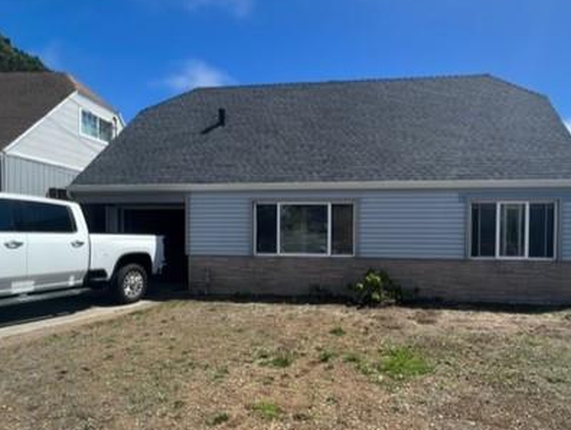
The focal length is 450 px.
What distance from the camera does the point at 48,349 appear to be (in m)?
6.93

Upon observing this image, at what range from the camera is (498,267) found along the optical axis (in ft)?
34.2

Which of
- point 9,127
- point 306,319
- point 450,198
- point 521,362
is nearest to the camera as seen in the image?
point 521,362

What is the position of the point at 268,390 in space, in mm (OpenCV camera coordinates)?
(-168, 1951, 4974)

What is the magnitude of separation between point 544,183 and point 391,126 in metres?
5.03

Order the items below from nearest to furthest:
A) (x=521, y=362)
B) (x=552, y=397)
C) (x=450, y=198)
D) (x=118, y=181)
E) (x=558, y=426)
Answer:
(x=558, y=426)
(x=552, y=397)
(x=521, y=362)
(x=450, y=198)
(x=118, y=181)

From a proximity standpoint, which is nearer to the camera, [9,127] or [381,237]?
[381,237]

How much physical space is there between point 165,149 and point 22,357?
9.11 m

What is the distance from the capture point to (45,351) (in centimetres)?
685

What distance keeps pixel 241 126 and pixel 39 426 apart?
39.2 feet

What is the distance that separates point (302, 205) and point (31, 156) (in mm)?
9709

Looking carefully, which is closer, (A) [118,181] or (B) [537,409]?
(B) [537,409]

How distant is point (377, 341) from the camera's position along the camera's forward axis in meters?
7.14

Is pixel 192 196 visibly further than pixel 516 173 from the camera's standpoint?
Yes

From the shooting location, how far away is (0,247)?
27.4 feet

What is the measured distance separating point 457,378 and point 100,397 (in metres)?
4.03

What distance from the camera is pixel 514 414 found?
411 cm

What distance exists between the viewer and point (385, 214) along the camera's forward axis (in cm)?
1135

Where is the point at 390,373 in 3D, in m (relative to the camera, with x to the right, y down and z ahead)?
(1.32, 1.99, 5.45)

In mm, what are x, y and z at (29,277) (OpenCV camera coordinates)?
(-4572, 1166, 8819)

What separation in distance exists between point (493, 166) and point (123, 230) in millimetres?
11017

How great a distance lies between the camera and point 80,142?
61.5 feet

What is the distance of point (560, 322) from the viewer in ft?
27.4
